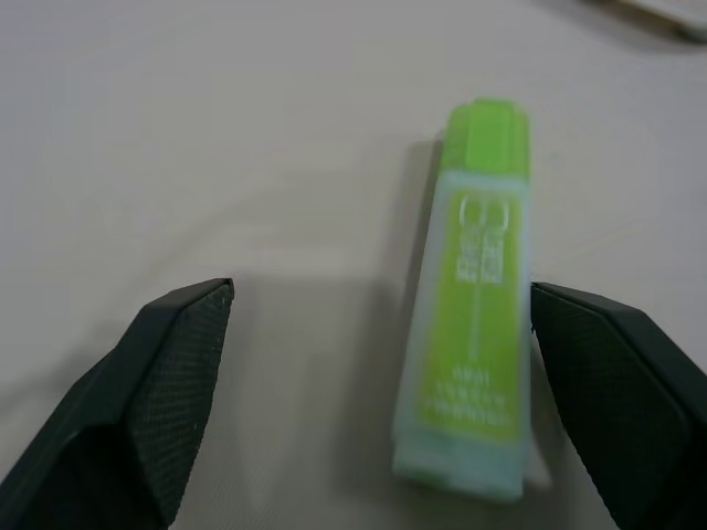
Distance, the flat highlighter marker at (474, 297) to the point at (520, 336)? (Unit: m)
0.012 meters

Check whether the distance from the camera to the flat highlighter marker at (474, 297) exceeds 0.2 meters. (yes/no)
no

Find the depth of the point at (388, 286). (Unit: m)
0.112 meters

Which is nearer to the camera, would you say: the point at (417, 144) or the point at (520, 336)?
the point at (520, 336)

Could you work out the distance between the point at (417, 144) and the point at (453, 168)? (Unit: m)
0.029 meters

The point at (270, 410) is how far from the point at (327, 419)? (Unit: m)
0.013 meters

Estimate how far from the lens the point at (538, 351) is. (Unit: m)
0.106 meters

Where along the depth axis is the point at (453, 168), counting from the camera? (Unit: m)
0.111 meters

